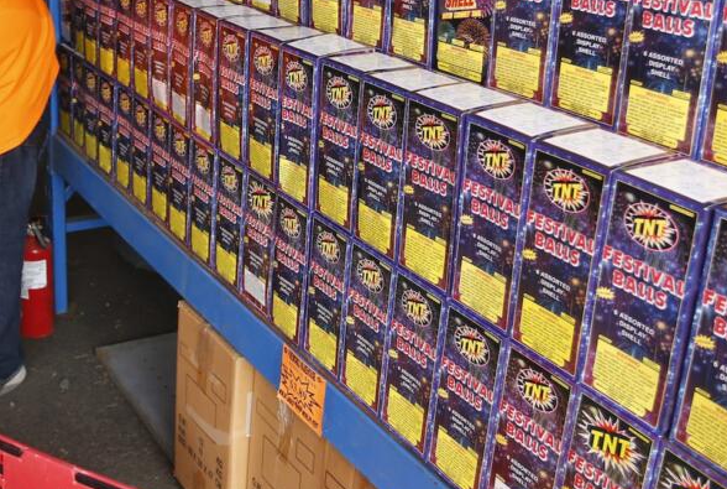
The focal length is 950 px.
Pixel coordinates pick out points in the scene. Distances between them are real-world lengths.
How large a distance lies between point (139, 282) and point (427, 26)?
2.37 meters

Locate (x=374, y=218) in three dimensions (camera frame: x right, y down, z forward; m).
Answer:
(0.02, -0.05, 1.65)

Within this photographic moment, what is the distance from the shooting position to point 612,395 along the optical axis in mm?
1289

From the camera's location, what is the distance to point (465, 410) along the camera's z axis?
1534 mm

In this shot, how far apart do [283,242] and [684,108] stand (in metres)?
0.88

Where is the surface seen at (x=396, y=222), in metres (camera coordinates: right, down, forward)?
(0.05, -0.04, 1.60)

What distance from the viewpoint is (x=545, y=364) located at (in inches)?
54.3

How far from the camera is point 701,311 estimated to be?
1160 mm

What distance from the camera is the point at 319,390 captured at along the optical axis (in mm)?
1859

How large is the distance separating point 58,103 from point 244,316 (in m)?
1.41

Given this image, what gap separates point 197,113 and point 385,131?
70 cm

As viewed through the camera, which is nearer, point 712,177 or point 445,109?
point 712,177

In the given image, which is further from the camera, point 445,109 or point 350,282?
point 350,282

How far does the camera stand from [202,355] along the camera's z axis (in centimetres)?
234

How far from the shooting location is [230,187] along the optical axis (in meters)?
2.07

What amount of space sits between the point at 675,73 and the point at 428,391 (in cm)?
65

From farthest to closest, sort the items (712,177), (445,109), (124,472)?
(124,472)
(445,109)
(712,177)

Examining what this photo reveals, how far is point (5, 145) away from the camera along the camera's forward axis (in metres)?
2.55

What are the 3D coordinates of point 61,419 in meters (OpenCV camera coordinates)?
(-0.91, 0.52, 2.86)

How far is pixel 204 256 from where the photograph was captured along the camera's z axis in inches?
88.1

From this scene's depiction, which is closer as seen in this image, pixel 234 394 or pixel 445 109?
pixel 445 109

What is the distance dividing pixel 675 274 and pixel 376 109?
596mm

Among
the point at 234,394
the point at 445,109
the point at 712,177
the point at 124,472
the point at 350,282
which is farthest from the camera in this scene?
the point at 124,472
